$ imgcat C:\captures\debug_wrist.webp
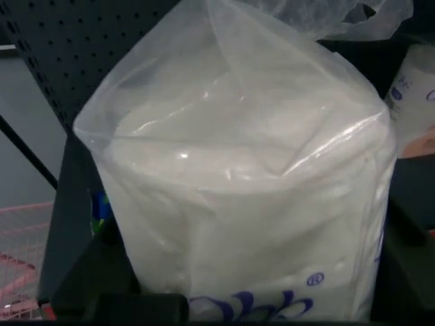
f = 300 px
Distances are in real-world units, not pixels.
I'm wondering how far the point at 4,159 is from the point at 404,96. 1.911 metres.
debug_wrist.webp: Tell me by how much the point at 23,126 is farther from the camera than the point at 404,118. 1.427 metres.
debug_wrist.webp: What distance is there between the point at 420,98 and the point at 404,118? 0.037 metres.
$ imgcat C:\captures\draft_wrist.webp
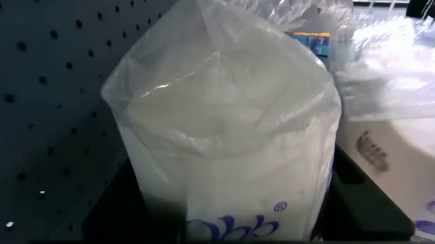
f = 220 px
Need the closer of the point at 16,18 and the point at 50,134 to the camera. The point at 16,18.
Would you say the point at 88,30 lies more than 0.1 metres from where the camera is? Yes.
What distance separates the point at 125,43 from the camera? 0.250 metres.
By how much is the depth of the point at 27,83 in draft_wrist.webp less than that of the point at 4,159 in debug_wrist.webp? 1.532 metres.
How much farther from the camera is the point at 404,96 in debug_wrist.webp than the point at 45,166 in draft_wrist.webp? 0.224 metres.
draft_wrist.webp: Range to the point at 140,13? 0.269 metres.
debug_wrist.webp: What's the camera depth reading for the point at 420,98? 0.392 metres.
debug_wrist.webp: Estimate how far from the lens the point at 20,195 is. 1.550 metres.
